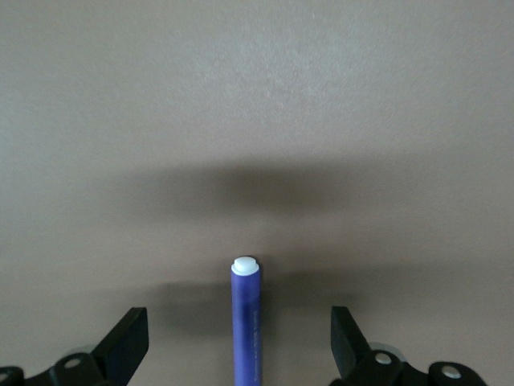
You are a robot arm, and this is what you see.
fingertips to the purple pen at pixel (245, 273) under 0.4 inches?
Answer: No
